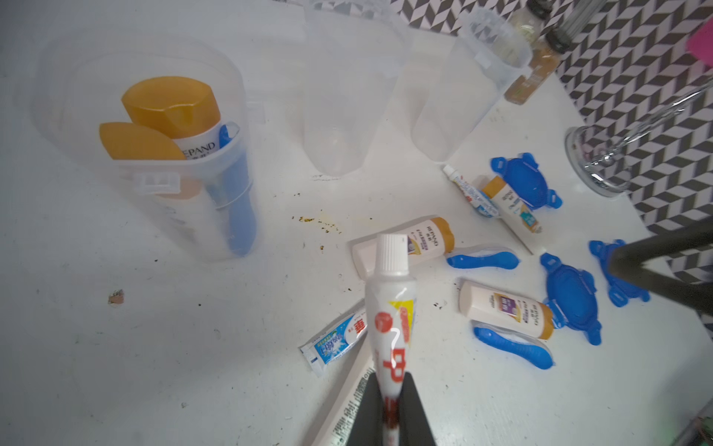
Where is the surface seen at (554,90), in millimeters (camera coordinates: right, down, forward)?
(409, -319, 574)

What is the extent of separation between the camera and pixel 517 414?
264 mm

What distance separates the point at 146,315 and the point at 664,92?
86.3cm

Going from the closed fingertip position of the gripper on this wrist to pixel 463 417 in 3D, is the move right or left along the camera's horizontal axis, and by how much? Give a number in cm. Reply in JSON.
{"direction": "right", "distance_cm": 8.5}

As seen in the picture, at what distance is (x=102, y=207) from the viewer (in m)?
0.21

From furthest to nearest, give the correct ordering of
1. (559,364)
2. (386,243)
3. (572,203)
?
(572,203)
(559,364)
(386,243)

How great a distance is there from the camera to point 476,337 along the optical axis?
0.924ft

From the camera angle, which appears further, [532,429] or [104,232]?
[532,429]

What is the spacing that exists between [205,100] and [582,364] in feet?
1.49

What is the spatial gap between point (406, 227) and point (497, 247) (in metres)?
0.14

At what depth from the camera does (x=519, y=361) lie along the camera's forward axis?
0.948ft

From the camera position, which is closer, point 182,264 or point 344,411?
point 344,411

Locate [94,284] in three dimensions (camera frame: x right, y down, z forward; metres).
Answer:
(-0.219, 0.034, 0.193)

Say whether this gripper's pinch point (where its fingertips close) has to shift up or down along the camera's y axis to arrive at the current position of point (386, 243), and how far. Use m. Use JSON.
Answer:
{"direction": "up", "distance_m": 0.048}

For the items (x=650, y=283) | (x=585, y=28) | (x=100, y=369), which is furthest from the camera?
(x=585, y=28)

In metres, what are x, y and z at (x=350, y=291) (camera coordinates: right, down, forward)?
(-0.026, 0.052, 0.254)

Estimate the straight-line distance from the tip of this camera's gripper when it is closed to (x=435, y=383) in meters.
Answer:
0.18

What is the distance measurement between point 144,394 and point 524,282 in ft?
1.31

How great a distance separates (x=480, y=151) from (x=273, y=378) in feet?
1.32

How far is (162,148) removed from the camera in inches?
5.07

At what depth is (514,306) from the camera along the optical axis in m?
0.28

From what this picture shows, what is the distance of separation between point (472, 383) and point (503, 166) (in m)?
0.30

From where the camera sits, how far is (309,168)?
0.29m

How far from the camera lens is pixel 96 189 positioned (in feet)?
0.71

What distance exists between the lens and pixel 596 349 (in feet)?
1.09

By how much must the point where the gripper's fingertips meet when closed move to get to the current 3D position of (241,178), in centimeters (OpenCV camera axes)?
(-8.6, -8.6, 6.4)

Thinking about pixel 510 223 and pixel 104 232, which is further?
pixel 510 223
